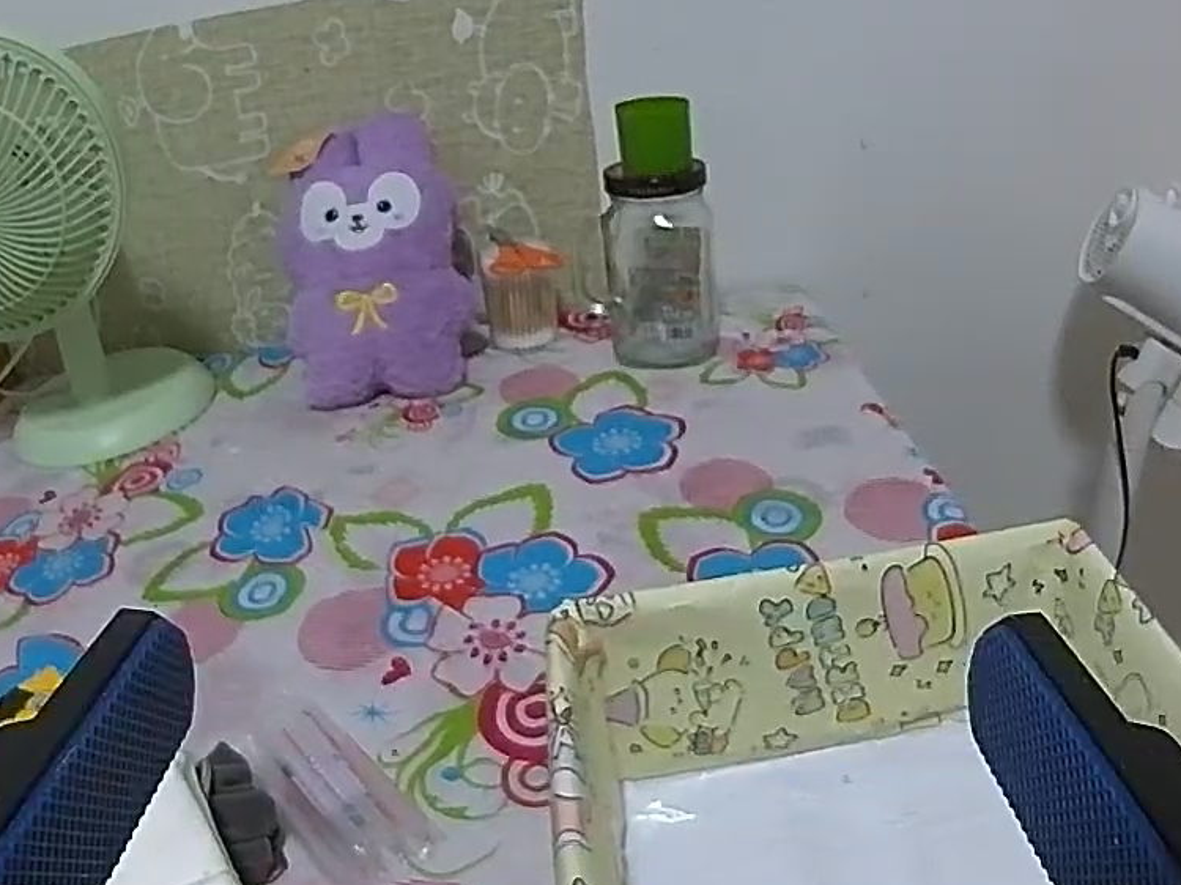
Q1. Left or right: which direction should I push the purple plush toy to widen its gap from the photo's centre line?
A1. Left

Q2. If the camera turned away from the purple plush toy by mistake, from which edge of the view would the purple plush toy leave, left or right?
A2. Left

